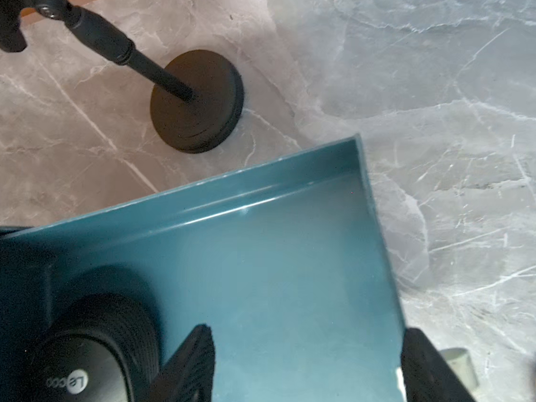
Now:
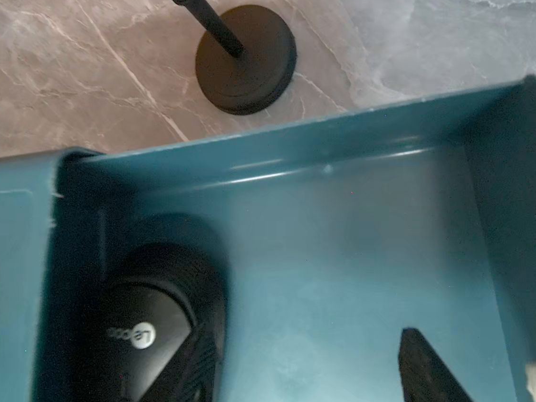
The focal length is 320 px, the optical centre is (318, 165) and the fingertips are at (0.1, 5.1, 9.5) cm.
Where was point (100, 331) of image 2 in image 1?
[40, 381]
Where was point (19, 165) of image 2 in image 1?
out of view
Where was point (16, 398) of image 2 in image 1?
out of view
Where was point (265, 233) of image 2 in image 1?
[194, 273]
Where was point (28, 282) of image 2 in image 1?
out of view
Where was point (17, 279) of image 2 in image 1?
out of view
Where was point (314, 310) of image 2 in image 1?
[241, 338]
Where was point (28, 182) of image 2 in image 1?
out of view
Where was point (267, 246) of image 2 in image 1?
[197, 285]
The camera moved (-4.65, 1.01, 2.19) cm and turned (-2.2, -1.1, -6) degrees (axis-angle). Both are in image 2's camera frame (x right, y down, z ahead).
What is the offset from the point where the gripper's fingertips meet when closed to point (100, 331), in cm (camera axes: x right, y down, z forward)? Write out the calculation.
In image 1: (40, 381)
Lens distortion: small
With the camera's turn undone = (40, 381) rotated by (2.2, 1.1, 6) degrees = (37, 332)
Parallax in x = 37 - 100 = -63 px
Pixels from centre = 37 - 318 = -281 px
Depth = (focal length * move right - pixels from centre * move ahead) / parallax = (320 * (-4.65) - (-281) * 2.19) / (-63) = (-1488 - (-615.39)) / (-63) = -872.61 / (-63) = 13.9 cm
Right of the camera ≈ -9.5 cm
Down from the camera ≈ 6.8 cm
From the fingertips = (right, down, depth) - fingertips = (-9.5, 6.8, 13.9) - (0.1, 5.1, 9.5) = (-9.6, 1.7, 4.4) cm
Between the fingers? no
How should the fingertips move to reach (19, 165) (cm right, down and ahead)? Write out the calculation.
In image 1: out of view, so can't triangulate
Estimated depth ≈ 11.5 cm
Right of the camera = (x - centre x) * depth / focal length = (19 - 318) * 11.5 / 320 = -10.7 cm
Down from the camera = (y - centre y) * depth / focal length = (165 - 165) * 11.5 / 320 = 0.0 cm
From the fingertips = (right, down, depth) - fingertips = (-10.7, 0.0, 11.5) - (0.1, 5.1, 9.5) = (-10.8, -5.1, 2.0) cm
Between the fingers? no
